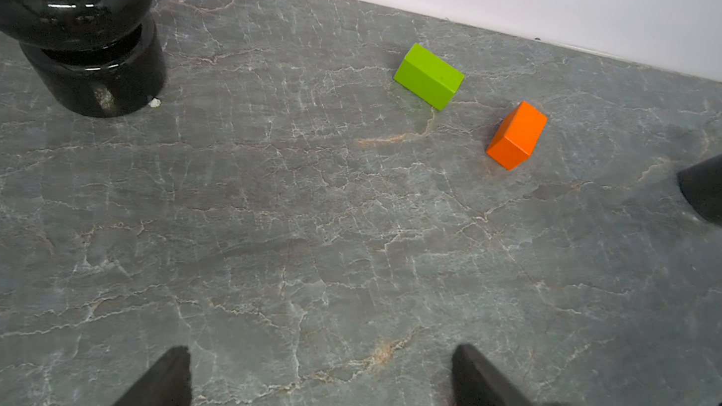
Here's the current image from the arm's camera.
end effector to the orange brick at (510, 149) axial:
23.4 cm
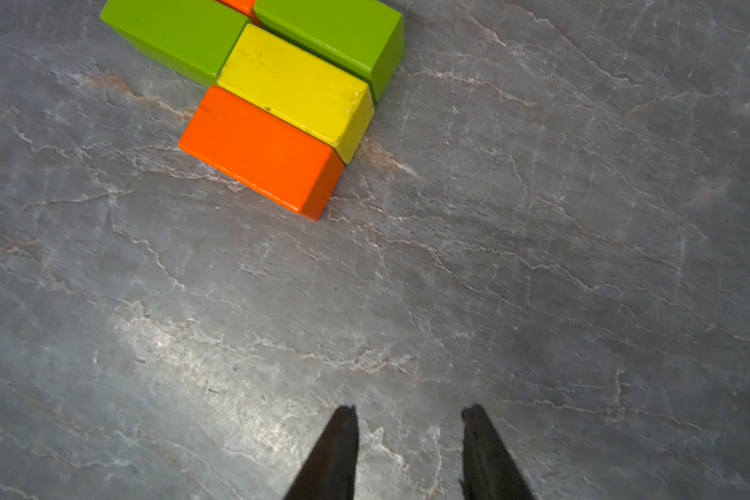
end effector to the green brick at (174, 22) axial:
12.1 cm
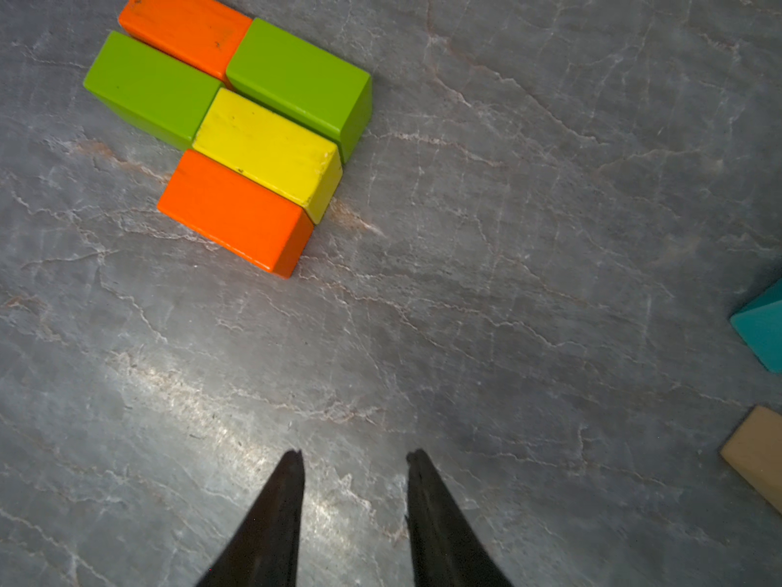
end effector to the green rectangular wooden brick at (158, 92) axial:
10.8 cm
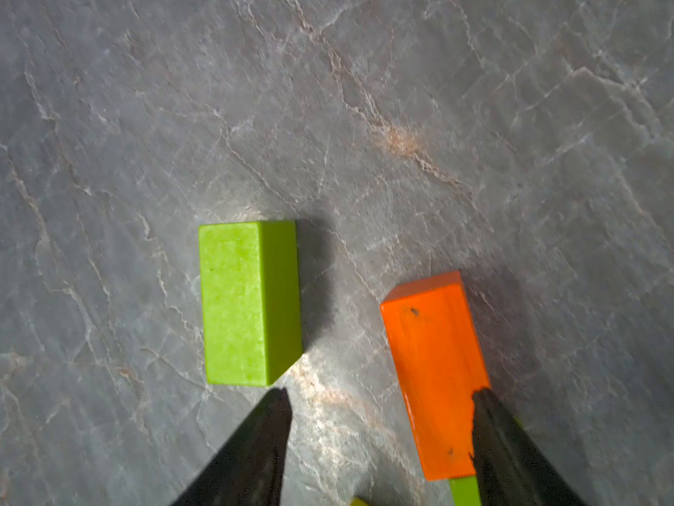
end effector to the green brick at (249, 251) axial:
4.7 cm
